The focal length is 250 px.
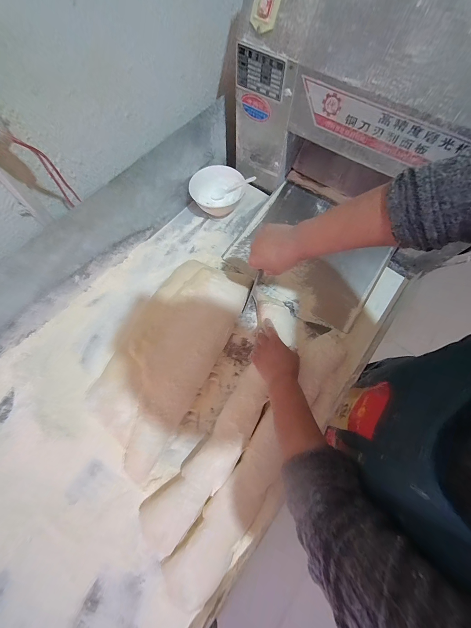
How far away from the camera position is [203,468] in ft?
1.424

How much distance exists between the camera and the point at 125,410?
46.9 centimetres

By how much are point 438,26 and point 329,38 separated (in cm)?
15.2

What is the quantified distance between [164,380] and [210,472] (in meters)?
0.180

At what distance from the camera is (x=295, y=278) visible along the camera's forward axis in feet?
2.067

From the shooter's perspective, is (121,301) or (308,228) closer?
(308,228)

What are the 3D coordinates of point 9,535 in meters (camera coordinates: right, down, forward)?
(-0.407, 0.397, 0.446)

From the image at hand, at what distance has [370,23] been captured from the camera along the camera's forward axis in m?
0.382

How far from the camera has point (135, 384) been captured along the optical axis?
47.7 cm

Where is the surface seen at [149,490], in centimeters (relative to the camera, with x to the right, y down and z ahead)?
(-16.2, 33.2, 46.7)

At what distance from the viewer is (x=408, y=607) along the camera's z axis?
6.39 inches

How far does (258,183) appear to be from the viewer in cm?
73.0

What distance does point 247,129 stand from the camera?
23.98 inches

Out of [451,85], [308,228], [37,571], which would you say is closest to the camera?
[308,228]

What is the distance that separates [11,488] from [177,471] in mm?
305

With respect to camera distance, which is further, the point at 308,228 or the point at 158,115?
the point at 158,115

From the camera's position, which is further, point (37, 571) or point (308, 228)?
point (37, 571)

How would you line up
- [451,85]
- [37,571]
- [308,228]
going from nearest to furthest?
[308,228] < [451,85] < [37,571]

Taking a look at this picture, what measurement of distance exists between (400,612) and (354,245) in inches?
12.66

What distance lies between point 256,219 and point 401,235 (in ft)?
1.543

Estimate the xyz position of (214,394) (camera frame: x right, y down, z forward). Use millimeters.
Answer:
(-44, 172, 529)

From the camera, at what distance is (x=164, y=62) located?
48.3cm

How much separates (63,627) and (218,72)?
1158 mm
